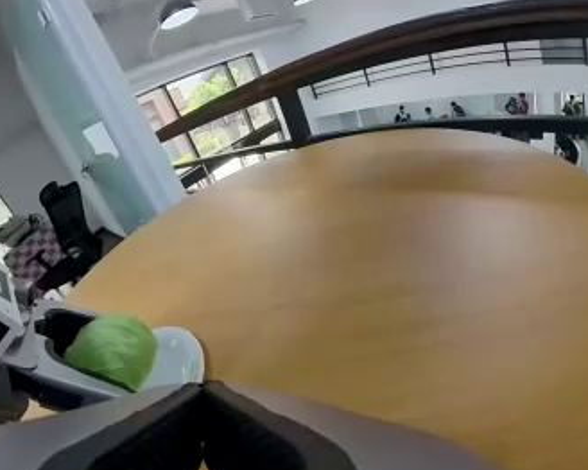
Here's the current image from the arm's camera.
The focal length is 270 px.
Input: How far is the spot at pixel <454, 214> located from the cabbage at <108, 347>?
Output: 39.5 cm
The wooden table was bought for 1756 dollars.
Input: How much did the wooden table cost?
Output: 1756 dollars
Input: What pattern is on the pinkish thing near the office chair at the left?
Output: It has a checkered pattern.
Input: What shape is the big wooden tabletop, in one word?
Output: Round
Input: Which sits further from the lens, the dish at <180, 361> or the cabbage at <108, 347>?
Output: the dish
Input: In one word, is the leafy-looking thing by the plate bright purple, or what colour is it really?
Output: Green
